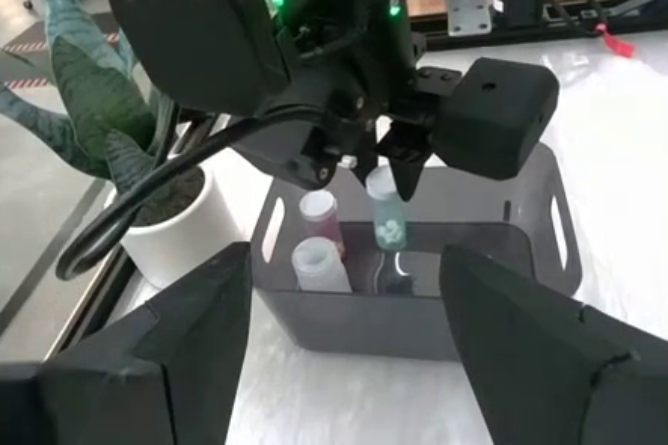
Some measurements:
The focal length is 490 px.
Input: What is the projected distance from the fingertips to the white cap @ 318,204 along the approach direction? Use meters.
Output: Roughly 0.236 meters ahead of the tips.
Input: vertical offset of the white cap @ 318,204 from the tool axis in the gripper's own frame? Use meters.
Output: The gripper should go 0.086 meters down.
